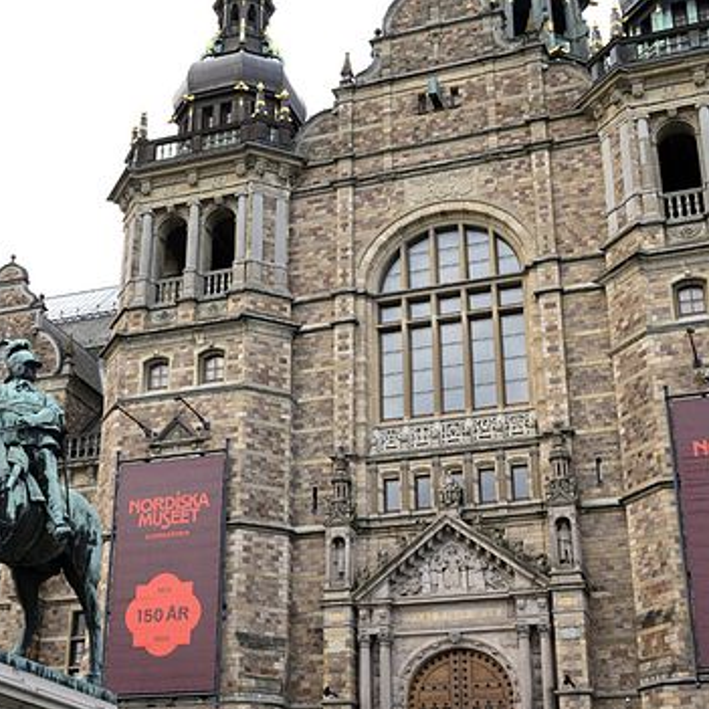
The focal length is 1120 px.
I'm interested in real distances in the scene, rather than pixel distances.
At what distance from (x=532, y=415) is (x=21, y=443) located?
48.7 feet

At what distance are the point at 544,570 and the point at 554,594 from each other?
0.60 metres

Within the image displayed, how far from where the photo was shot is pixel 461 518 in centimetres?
2365

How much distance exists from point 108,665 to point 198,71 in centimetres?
1727

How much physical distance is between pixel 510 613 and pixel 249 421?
24.3 feet

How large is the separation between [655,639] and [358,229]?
40.9 ft

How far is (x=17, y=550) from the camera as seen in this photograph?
39.9ft

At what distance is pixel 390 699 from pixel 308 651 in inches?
86.8

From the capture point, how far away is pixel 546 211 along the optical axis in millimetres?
26362

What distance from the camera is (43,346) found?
32.7 m

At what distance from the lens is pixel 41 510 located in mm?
12128

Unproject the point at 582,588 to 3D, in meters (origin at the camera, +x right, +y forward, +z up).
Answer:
(4.58, 22.17, -4.70)

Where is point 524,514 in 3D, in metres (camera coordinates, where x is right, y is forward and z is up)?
(3.61, 23.61, -3.39)

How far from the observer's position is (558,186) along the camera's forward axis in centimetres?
2678

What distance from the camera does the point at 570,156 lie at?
88.4 ft

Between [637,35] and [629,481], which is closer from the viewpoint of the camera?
[629,481]

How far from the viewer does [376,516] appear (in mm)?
24767

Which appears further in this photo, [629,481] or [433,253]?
[433,253]

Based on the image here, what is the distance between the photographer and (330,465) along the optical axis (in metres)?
25.7

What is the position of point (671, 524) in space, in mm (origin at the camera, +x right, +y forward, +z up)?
(6126, 21312, -3274)
